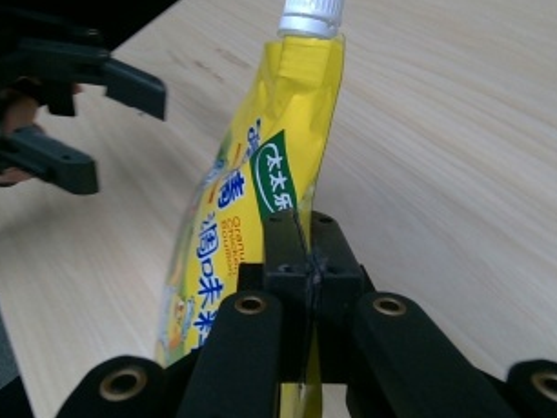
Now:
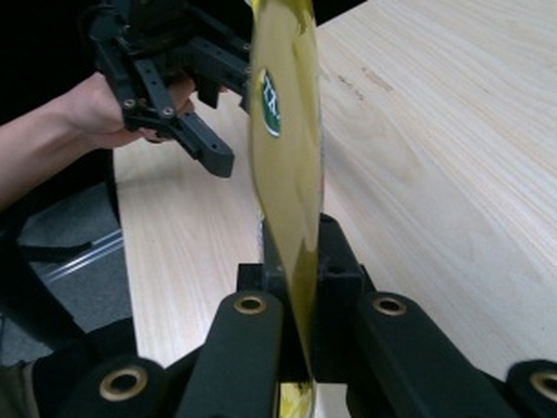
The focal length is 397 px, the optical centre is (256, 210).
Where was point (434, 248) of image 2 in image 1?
hidden
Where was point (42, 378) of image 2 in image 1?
out of view
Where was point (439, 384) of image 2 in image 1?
on the gripper
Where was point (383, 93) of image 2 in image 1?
[241, 72]
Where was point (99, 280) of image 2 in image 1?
hidden
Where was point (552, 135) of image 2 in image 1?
[398, 86]
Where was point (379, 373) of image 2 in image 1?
on the gripper
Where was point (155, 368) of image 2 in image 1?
on the gripper
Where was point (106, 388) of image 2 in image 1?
on the gripper
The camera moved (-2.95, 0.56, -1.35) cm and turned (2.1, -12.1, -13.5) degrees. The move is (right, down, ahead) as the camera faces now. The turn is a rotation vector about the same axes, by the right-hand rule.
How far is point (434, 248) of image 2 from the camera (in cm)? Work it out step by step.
Same point in image 1: hidden, so can't triangulate
Estimated depth ≈ 26.5 cm
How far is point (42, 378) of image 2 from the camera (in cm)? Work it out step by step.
Same point in image 1: out of view, so can't triangulate
Estimated depth ≈ 40.2 cm
